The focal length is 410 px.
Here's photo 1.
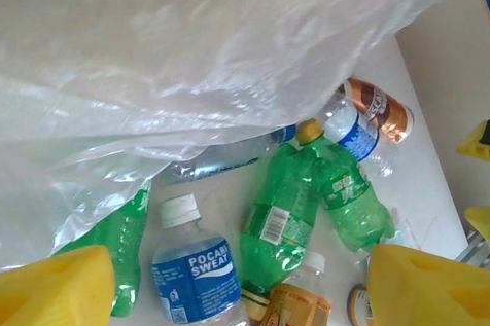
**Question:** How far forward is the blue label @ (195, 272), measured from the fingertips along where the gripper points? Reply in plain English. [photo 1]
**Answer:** 5.7 inches more.

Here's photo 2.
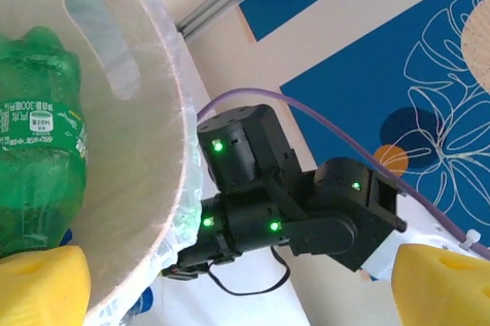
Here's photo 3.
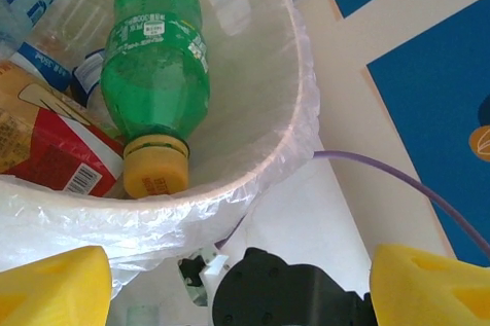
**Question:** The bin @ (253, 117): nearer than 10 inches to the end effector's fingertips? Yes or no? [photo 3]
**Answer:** Yes.

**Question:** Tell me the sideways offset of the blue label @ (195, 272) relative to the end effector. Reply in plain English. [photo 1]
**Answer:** Should be 1.2 inches left.

